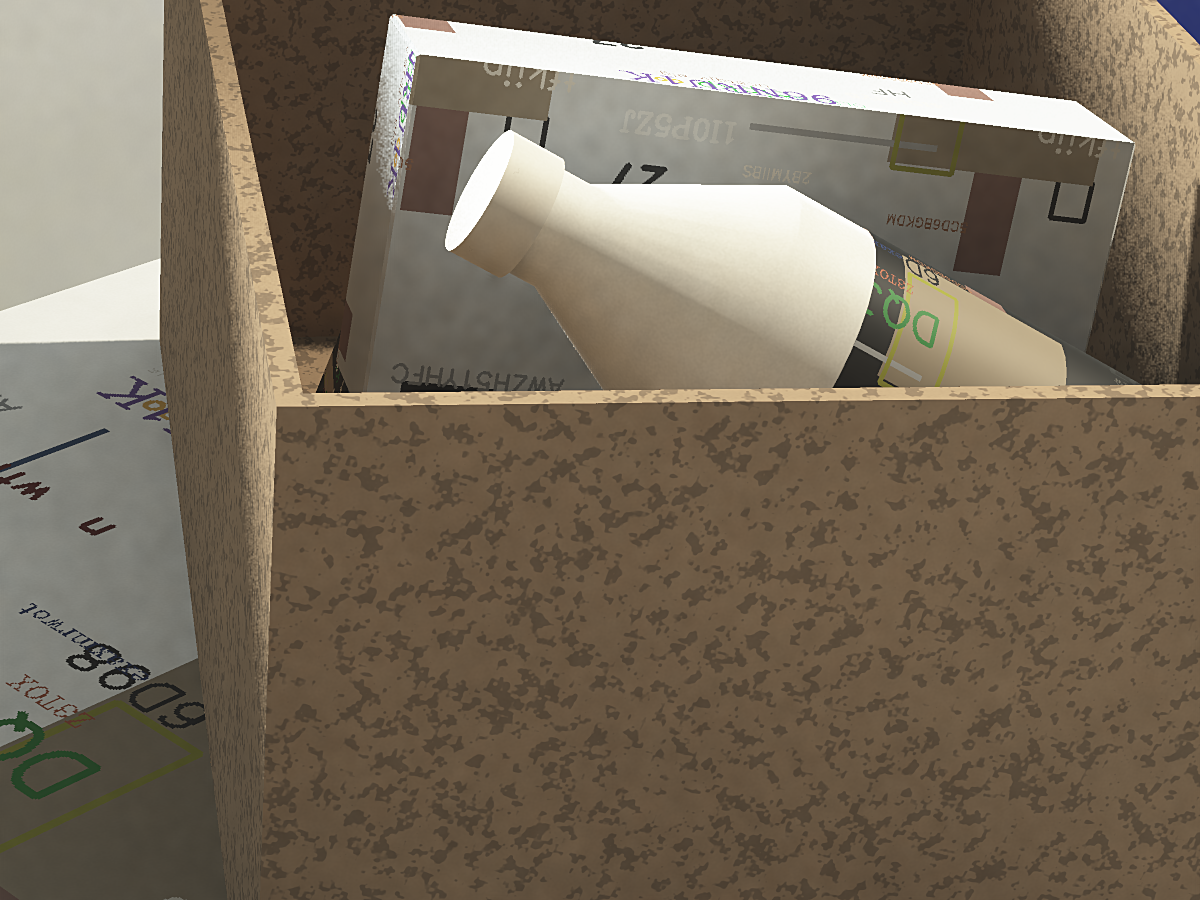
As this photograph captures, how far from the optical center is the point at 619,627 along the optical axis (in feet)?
2.043

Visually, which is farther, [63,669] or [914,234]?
[63,669]

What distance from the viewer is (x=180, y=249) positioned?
87.6 centimetres

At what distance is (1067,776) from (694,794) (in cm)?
8.2

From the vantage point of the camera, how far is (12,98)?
1096 mm

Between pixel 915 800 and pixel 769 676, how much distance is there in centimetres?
4.8

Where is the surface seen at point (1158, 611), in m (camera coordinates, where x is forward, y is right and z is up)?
(0.644, 0.117, -0.034)

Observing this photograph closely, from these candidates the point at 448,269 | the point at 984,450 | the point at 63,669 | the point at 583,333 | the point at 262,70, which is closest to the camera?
the point at 984,450

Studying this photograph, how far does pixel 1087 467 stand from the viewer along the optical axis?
624mm

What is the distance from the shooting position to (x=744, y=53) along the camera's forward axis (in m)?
0.976

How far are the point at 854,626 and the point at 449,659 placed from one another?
0.084 meters

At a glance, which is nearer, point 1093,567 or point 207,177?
point 1093,567

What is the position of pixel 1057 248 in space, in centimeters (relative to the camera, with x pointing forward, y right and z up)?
(77.1, 11.5, 5.0)

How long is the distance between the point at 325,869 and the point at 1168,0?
2.346 ft

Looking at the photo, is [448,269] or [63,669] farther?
[63,669]

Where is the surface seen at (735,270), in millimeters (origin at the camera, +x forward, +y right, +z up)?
(671, 29, 39)

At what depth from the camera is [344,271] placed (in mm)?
987

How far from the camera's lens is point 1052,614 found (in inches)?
25.20

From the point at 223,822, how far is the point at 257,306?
0.544 ft

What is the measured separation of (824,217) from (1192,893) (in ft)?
0.560

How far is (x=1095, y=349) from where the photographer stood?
2.871ft

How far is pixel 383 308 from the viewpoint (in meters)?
0.738

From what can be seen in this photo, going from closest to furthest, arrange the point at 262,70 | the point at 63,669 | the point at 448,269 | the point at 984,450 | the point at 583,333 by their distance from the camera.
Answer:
1. the point at 984,450
2. the point at 583,333
3. the point at 448,269
4. the point at 63,669
5. the point at 262,70
